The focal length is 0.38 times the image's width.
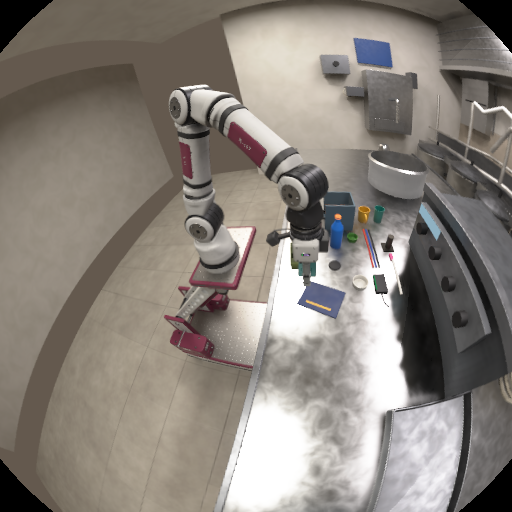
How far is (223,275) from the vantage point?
0.74 m

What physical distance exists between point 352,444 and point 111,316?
2.73 m

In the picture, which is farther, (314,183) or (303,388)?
(303,388)

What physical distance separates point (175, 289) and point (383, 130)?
4014 mm

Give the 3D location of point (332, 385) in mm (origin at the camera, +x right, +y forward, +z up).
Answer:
(235, 481, -397)

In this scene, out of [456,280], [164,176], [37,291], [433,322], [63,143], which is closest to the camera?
[456,280]

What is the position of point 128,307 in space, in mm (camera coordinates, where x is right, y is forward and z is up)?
(-1597, 2049, -645)

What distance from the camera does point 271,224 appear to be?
260.8 cm

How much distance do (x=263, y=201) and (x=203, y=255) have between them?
8.423ft

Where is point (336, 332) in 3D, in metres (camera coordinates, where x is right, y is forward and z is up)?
(0.277, 0.604, -0.263)

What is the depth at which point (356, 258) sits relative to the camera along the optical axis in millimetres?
807

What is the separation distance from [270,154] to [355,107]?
3.69m

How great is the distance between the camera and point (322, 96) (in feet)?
8.14

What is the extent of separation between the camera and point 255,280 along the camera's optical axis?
78.55 inches

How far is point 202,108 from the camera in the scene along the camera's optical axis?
12.14 inches

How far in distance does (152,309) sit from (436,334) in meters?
2.40

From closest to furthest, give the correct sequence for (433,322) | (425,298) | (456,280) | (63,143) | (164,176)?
(456,280) → (433,322) → (425,298) → (63,143) → (164,176)

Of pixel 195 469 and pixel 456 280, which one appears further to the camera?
pixel 195 469

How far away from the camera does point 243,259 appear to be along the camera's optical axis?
78.1 cm

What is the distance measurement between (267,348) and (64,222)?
4116 millimetres

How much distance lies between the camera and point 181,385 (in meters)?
1.33

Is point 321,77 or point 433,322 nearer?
point 433,322

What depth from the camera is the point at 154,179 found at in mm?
4711
